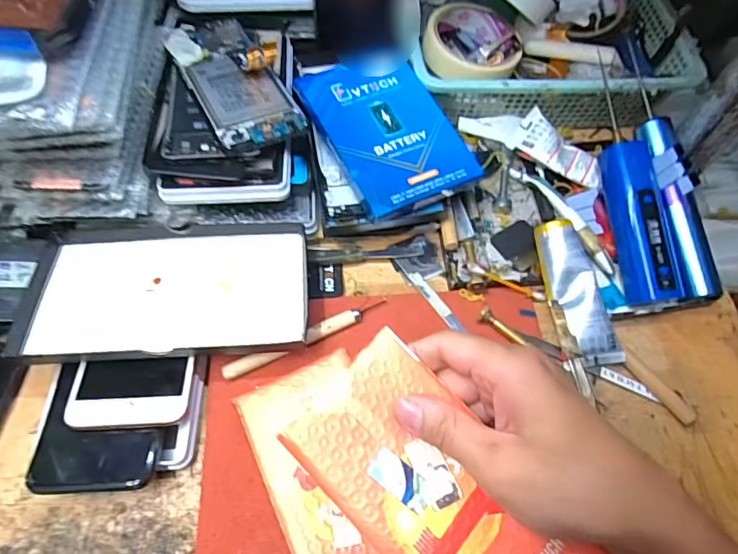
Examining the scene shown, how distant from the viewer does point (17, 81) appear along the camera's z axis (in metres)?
0.287

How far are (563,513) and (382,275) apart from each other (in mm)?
233

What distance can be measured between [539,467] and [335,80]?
12.99 inches

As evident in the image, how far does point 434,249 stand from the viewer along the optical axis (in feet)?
1.335

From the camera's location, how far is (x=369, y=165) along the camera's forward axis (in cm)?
36.9

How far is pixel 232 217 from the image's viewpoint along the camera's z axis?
400mm

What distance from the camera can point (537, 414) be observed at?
21.8 centimetres

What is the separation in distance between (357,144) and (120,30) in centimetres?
18.7

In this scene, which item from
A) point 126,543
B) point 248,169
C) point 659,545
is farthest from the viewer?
point 248,169

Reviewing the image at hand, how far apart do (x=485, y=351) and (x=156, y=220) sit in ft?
0.918

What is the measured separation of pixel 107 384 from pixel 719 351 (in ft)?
1.501

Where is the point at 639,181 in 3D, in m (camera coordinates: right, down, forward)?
(0.213, -0.075, 0.375)

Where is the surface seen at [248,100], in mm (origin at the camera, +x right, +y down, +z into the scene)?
(-93, -137, 370)

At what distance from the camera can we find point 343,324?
0.364 m

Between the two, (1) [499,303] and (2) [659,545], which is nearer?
(2) [659,545]

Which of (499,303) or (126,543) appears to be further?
(499,303)

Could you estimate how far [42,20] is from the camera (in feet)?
0.965

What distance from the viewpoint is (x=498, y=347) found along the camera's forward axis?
24.1 centimetres

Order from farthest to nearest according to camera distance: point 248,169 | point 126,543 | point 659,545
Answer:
point 248,169, point 126,543, point 659,545

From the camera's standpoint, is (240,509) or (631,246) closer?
(240,509)

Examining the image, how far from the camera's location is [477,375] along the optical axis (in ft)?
0.799

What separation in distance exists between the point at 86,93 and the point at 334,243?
0.671ft

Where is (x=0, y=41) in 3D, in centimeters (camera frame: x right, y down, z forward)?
(-22.5, -14.3, 29.0)
